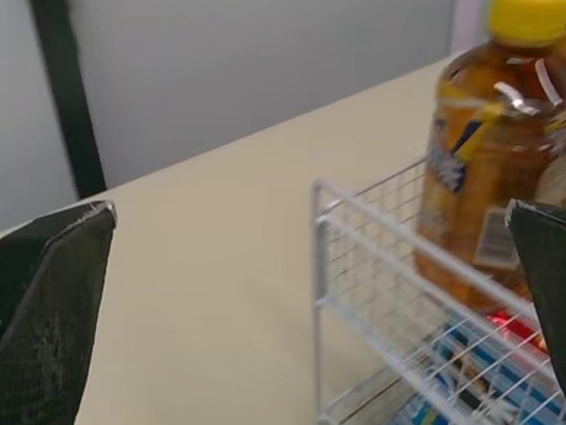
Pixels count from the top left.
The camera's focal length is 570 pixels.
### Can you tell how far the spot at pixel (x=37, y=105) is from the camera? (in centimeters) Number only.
66.8

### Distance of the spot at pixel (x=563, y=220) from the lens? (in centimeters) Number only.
8.6

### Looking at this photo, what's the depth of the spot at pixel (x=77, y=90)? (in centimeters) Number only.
68.8

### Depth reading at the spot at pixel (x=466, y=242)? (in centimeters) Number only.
25.3

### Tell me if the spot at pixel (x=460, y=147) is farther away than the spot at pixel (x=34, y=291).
yep

